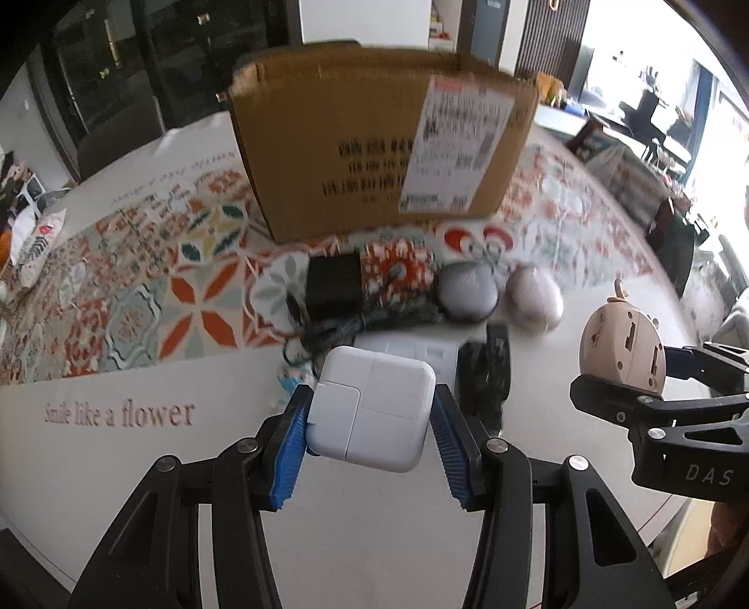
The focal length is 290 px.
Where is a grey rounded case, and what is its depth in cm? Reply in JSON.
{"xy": [465, 291], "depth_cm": 20.2}
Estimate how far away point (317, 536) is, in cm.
14.8
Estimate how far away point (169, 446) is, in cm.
17.0
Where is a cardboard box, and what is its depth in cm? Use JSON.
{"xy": [374, 140], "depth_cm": 17.5}
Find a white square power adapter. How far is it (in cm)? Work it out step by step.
Location: (371, 407)
Edge pixels: (313, 396), (428, 421)
Size in pixels = sqrt((428 - 313)^2 + (421 - 396)^2) = 118 px
True size: about 4.3 cm
Depth = focal length * true size / size in pixels = 290 * 4.3 / 118 = 10.6 cm
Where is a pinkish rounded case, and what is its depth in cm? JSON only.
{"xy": [534, 300], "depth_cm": 20.1}
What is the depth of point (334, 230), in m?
0.252
